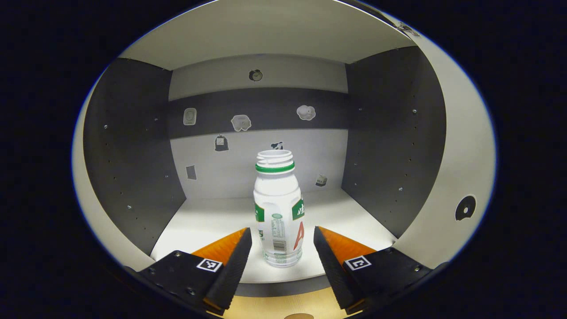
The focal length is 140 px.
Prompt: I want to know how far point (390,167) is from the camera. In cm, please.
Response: It's roughly 22.1 cm from the lens.

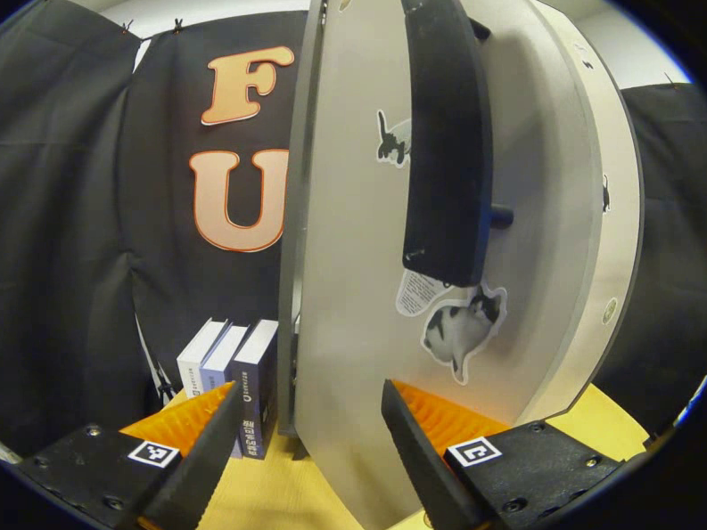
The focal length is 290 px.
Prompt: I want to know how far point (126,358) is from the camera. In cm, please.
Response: It's roughly 69.2 cm from the lens.

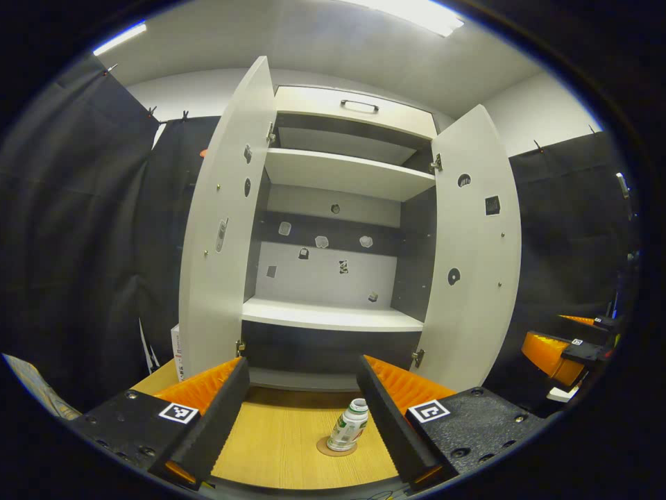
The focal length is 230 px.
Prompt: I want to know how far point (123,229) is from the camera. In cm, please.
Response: It's roughly 66.7 cm from the lens.

